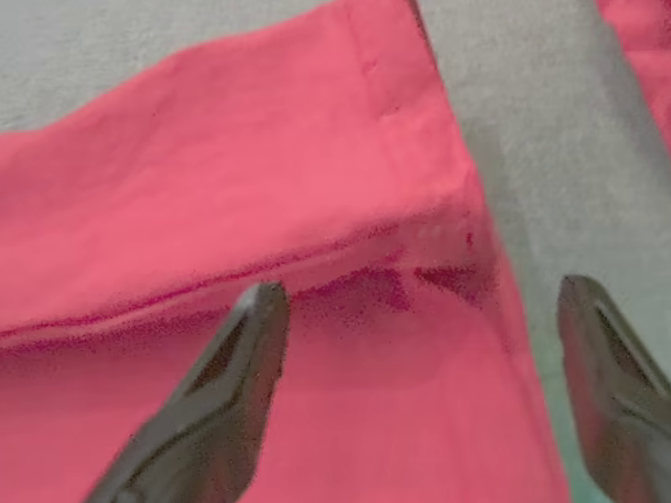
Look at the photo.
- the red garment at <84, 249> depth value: 163mm.
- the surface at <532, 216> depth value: 166mm.
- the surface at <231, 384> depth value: 89mm.
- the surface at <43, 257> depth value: 165mm.
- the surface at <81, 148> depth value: 180mm.
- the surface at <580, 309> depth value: 98mm.
